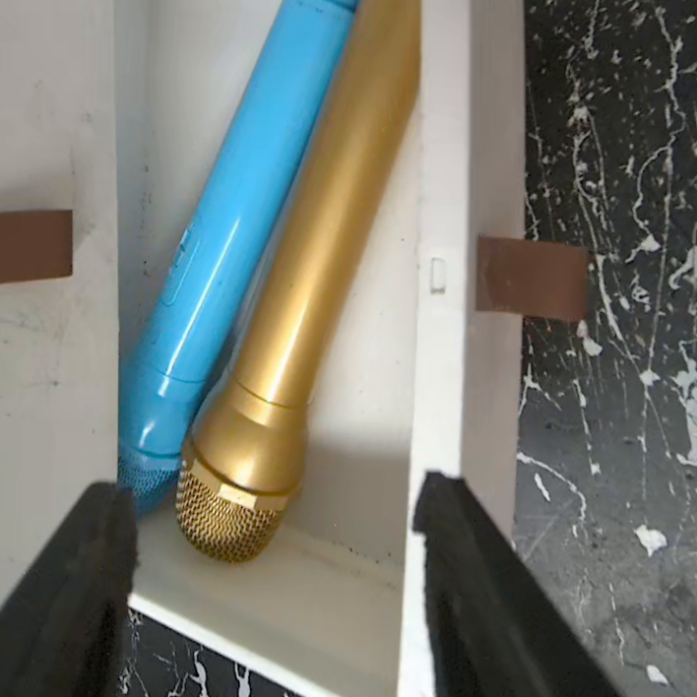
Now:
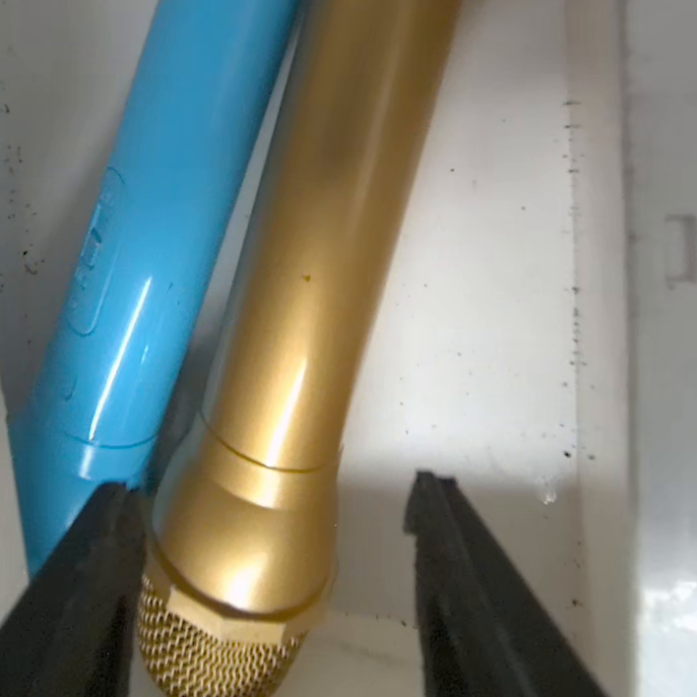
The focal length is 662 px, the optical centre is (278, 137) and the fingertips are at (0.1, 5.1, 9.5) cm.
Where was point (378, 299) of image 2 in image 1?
[340, 311]
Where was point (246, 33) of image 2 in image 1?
[279, 144]
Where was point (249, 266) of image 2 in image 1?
[267, 283]
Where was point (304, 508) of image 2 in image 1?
[283, 430]
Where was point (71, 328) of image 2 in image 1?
[161, 302]
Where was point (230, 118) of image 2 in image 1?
[267, 193]
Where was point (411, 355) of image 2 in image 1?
[368, 359]
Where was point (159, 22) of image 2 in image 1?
[231, 128]
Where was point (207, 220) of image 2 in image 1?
[247, 252]
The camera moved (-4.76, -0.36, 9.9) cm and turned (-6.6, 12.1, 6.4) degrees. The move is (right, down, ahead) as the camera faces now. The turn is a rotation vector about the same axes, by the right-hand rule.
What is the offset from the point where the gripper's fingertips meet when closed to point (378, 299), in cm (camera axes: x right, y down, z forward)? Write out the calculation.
Same point in image 1: (340, 311)
Lens distortion: small
Corrected for the turn = (340, 311) rotated by (6.6, -12.1, -6.4) degrees = (214, 231)
Parallax in x = 214 - 378 = -164 px
Pixels from centre = 214 - 278 = -64 px
Depth = (focal length × move right - pixels from centre × move ahead) / parallax = (662 × (-4.76) - (-64) × 9.9) / (-164) = (-3151.12 - (-633.6)) / (-164) = -2517.52 / (-164) = 15.4 cm
Right of the camera ≈ 2.3 cm
Down from the camera ≈ 3.5 cm
From the fingertips = (right, down, depth) - fingertips = (2.3, 3.5, 15.4) - (0.1, 5.1, 9.5) = (2.2, -1.6, 5.9) cm
If I closed now, would that point be between the fingertips? no
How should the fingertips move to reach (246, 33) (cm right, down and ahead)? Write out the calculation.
Same point in image 1: (279, 144)
Lens distortion: small
Corrected for the turn = (279, 144) rotated by (6.6, -12.1, -6.4) degrees = (133, 74)
Parallax in x = 133 - 246 = -113 px
Pixels from centre = 133 - 278 = -145 px
Depth = (focal length × move right - pixels from centre × move ahead) / parallax = (662 × (-4.76) - (-145) × 9.9) / (-113) = (-3151.12 - (-1435.5)) / (-113) = -1715.62 / (-113) = 15.2 cm
Right of the camera ≈ -0.7 cm
Down from the camera ≈ -2.2 cm
From the fingertips = (right, down, depth) - fingertips = (-0.7, -2.2, 15.2) - (0.1, 5.1, 9.5) = (-0.8, -7.3, 5.7) cm
If I closed now, would that point be between the fingertips? no
